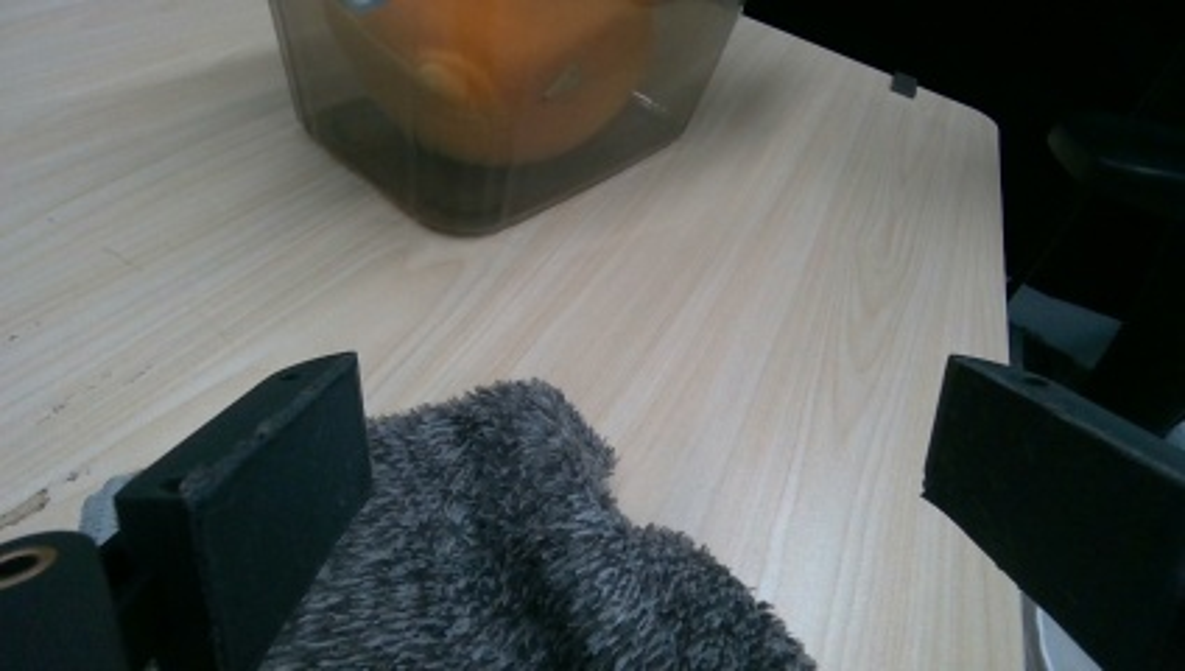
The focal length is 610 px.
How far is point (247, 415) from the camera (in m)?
0.07
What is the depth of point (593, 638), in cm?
12.3
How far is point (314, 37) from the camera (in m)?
0.25
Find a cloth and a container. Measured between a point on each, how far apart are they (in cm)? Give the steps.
Cloth: at (532, 557), depth ≈ 13.9 cm
Container: at (490, 127), depth ≈ 22.5 cm
Gap across the image ≈ 13.1 cm
Depth gap = 22.5 − 13.9 = 8.6 cm
Total distance = √(gap across the image² + depth gap²) = √(13.1² + 8.6²) = 15.7 cm
